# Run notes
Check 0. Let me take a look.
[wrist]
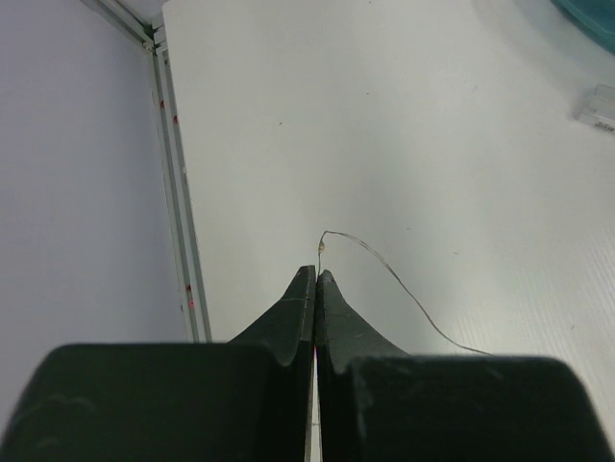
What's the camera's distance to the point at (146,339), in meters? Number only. 0.44
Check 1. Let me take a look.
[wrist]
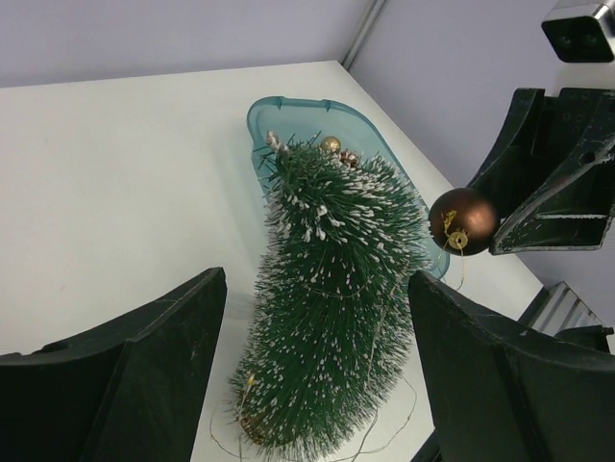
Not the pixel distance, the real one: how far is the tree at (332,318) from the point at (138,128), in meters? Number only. 0.52
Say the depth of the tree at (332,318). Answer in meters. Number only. 0.17
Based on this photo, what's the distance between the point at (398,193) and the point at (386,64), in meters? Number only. 0.88
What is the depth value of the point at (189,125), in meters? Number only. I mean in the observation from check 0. 0.52
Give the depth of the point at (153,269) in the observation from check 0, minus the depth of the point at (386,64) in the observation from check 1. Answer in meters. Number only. -0.42
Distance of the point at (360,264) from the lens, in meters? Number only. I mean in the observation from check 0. 0.41
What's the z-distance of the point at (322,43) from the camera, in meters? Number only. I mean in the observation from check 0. 0.47
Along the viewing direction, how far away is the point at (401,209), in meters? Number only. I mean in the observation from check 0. 0.40
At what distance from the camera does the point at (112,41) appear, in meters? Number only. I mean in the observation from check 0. 0.55
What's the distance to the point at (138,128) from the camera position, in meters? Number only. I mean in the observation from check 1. 0.57
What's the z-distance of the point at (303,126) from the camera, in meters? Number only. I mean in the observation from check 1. 0.65
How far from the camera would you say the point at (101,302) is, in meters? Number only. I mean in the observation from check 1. 0.41
